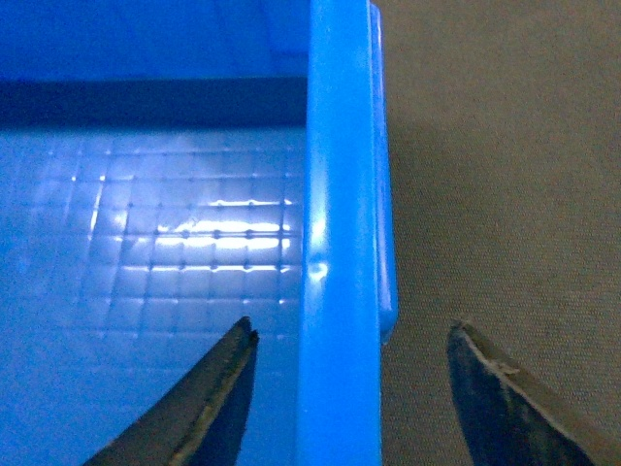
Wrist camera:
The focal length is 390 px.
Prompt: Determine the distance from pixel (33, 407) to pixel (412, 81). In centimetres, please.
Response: 33.0cm

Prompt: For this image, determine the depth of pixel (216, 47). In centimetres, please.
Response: 24.4cm

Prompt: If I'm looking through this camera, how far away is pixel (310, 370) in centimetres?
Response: 7.6cm

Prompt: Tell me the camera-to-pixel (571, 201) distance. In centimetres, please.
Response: 25.2cm

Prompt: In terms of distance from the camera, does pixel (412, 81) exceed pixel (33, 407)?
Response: Yes

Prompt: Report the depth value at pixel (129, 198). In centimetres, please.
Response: 26.5cm

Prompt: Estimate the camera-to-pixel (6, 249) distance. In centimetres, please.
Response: 25.7cm

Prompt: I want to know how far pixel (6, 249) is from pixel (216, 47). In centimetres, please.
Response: 19.4cm

